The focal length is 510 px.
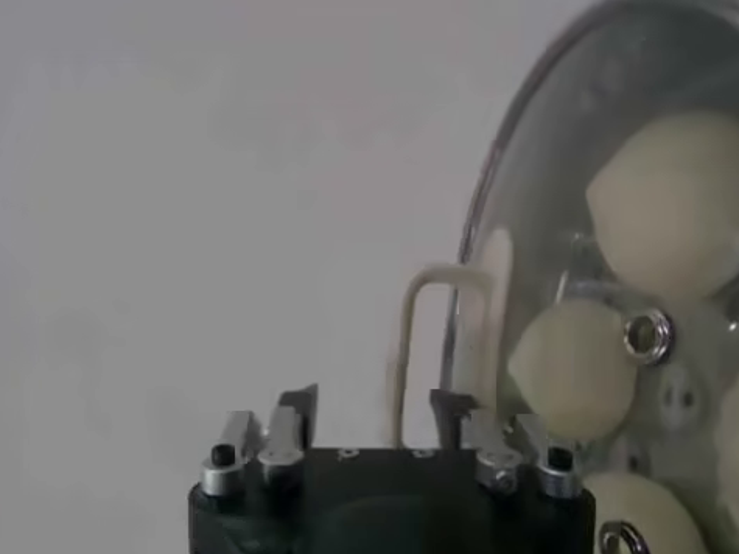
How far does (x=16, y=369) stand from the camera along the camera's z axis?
53.3cm

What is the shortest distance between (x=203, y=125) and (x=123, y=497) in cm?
41.1

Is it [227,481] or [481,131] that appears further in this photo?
[481,131]

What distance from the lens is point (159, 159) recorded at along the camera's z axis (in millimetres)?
562

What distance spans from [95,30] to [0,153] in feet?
0.572

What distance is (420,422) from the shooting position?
1.911 feet

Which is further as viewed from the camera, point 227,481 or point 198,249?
point 198,249

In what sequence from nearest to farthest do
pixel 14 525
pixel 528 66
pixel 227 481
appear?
1. pixel 227 481
2. pixel 14 525
3. pixel 528 66

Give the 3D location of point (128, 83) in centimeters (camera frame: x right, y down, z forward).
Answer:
(-27.2, -21.8, 56.4)

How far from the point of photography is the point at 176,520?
53.1 centimetres

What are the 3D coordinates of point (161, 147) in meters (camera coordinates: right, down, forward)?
(-0.234, -0.145, 0.563)

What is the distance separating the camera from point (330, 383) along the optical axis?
0.561 metres

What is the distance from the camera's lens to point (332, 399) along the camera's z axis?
559 millimetres

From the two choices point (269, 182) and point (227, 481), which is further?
point (269, 182)

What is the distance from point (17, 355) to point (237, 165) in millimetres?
315

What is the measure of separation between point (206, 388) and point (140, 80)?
0.352 metres

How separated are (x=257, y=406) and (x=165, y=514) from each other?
147 millimetres

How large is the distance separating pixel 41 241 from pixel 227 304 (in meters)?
0.218

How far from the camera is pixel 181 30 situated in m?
0.573

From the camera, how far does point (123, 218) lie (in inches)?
21.89

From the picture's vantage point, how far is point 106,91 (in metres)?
0.561

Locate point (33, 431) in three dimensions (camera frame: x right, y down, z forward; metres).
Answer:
(-0.360, 0.166, 0.528)

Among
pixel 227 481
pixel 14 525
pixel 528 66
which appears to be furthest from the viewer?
pixel 528 66
